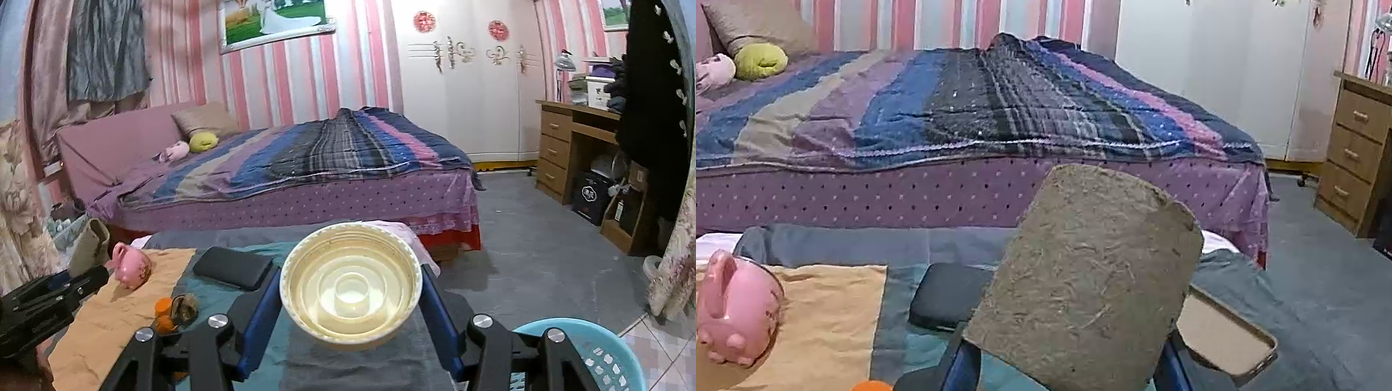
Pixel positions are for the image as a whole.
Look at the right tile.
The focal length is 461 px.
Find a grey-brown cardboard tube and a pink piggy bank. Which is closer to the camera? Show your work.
Grey-brown cardboard tube: pixel (1086, 298), depth ≈ 10.1 cm
Pink piggy bank: pixel (738, 313), depth ≈ 28.7 cm
Compare the depths: 10.1 < 28.7
Closer to the camera: grey-brown cardboard tube
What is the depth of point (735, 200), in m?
0.834
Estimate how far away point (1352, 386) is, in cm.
32.8
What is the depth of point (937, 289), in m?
0.400
